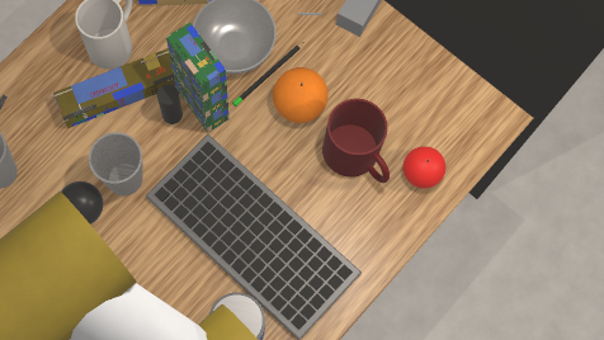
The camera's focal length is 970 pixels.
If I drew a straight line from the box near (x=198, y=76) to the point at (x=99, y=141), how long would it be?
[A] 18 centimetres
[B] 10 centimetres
A
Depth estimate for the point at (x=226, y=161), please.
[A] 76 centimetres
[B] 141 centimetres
B
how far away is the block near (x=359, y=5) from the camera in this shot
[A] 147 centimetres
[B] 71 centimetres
A
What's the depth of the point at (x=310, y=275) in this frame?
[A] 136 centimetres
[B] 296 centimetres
A
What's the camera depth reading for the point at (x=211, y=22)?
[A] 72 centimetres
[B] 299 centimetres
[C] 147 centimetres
C
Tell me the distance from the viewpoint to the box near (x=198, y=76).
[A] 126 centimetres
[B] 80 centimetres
A
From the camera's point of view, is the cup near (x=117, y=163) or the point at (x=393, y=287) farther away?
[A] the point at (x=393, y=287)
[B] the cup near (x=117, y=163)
A
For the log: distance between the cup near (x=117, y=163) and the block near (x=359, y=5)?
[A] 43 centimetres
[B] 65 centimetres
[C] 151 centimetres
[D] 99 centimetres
A
